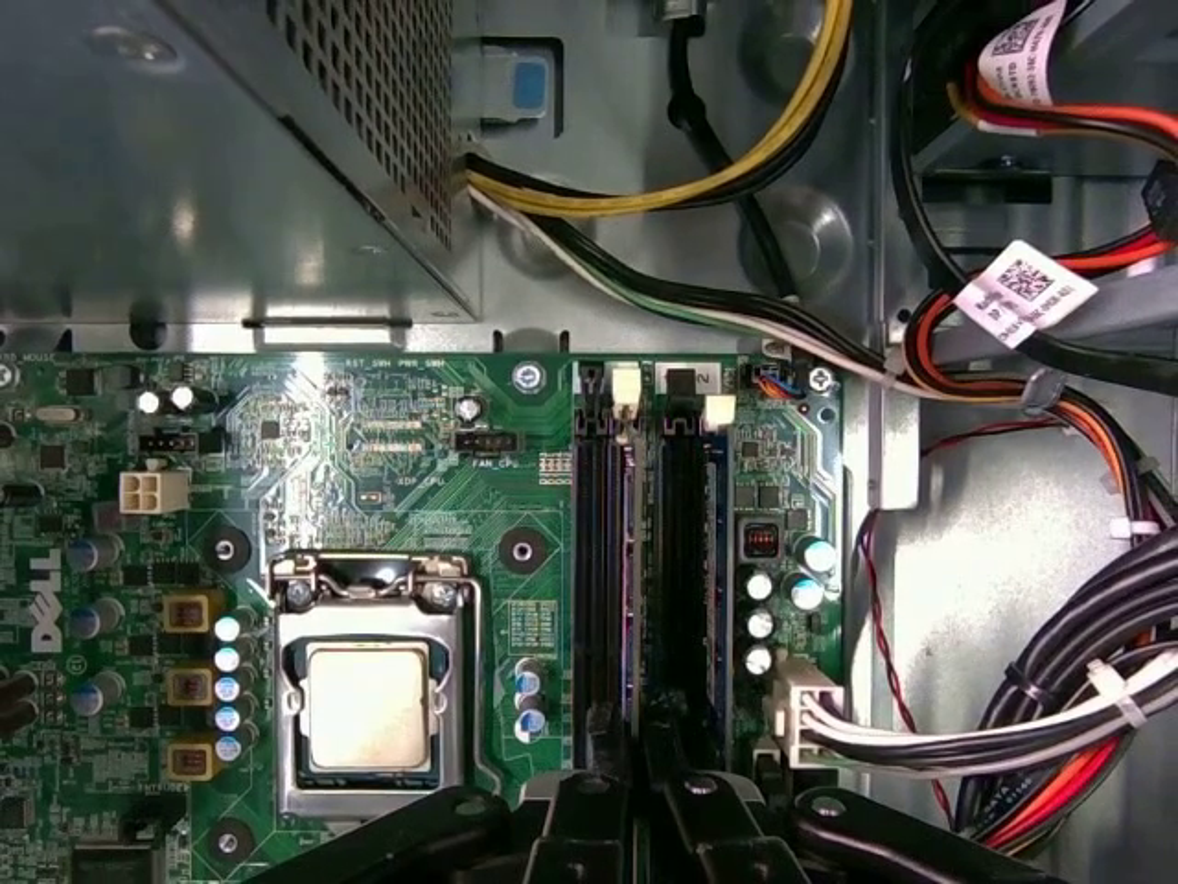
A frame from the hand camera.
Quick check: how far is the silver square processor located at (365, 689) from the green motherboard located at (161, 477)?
About 7.1 cm.
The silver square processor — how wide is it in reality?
About 3.1 cm.
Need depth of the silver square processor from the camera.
About 17.9 cm.
